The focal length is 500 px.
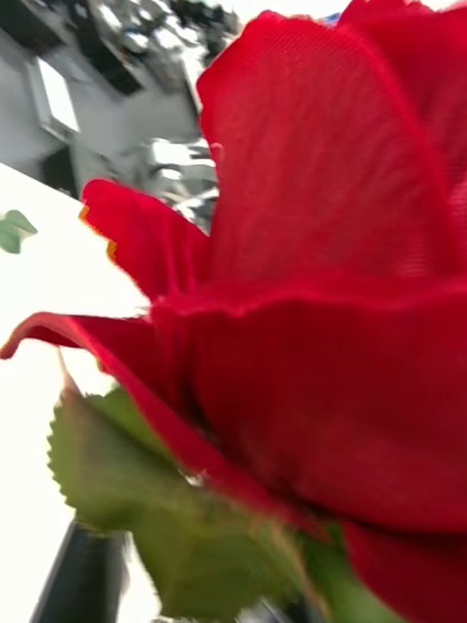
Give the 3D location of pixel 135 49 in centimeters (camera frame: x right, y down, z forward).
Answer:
(-77.1, -206.8, 376.2)

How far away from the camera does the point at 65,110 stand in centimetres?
253.2

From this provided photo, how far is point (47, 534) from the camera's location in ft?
1.514

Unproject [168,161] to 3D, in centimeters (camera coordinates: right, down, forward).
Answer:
(-27.0, -62.7, 203.7)

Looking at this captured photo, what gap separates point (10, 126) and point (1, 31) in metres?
0.642

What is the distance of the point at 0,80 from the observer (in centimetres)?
219.9

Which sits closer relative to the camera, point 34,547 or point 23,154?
point 34,547

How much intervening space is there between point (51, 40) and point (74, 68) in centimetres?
58.8

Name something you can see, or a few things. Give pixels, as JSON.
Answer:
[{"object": "bloom", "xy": [362, 339]}]

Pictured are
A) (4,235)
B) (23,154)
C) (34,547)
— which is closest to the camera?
(34,547)

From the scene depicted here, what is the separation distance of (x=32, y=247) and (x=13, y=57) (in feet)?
7.608

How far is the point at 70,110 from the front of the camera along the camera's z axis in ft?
8.543

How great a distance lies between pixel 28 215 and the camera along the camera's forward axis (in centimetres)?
61.2

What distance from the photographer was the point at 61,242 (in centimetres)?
67.0

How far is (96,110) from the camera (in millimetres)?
3161

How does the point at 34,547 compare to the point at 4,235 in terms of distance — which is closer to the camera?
the point at 34,547

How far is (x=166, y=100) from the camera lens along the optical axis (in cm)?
516.7

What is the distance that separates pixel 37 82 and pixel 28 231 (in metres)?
2.270
